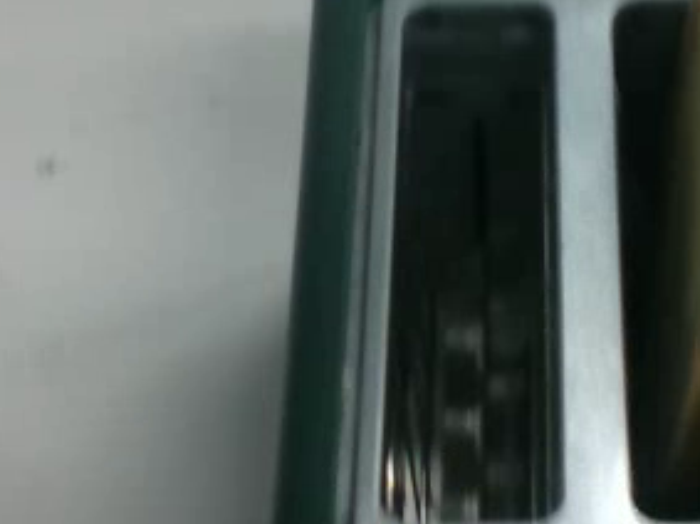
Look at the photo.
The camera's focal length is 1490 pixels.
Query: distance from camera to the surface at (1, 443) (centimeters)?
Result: 48.5 cm
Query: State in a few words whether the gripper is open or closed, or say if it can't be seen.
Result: Can't tell, gripper not visible
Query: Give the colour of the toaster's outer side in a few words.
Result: Dark green
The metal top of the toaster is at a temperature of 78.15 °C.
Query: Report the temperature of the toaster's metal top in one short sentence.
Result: The toaster's metal top is at 78.15 °C.
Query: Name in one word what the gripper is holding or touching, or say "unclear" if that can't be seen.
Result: Unclear
